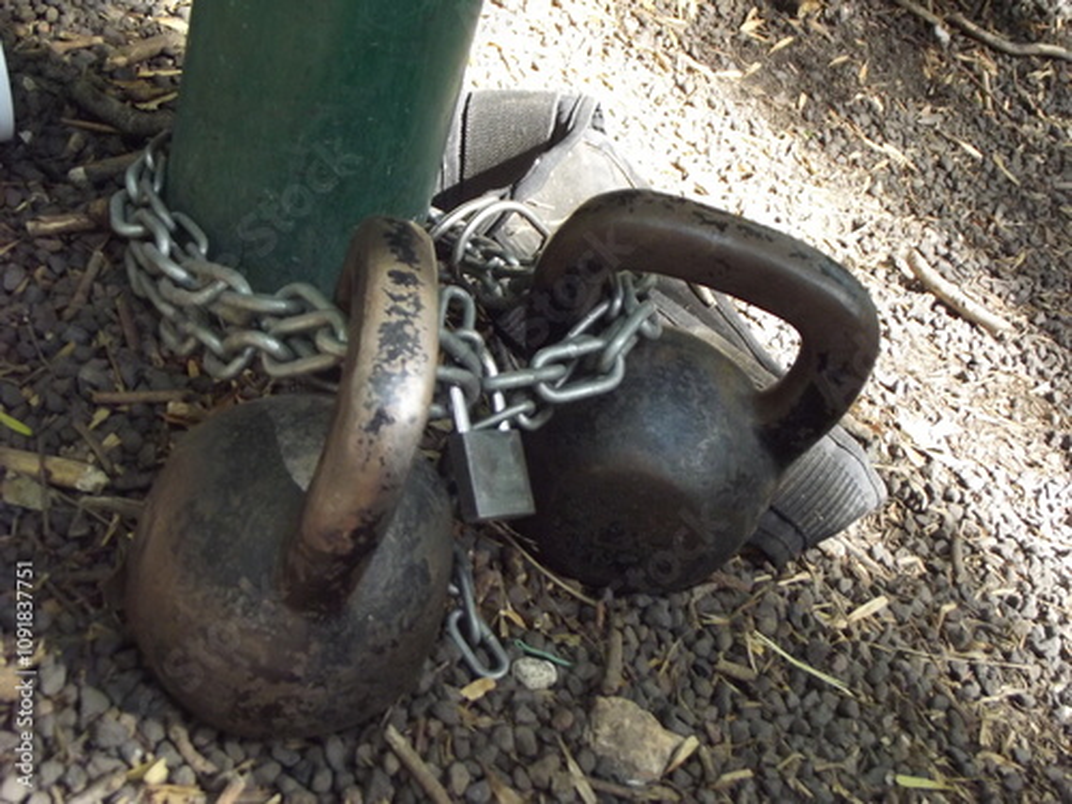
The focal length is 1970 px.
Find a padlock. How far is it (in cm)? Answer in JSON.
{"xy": [487, 468], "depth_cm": 98.4}
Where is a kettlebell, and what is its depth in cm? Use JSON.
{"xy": [307, 528], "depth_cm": 87.9}
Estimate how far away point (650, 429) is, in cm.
107.0
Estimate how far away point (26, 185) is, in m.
1.170
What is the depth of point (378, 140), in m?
1.086
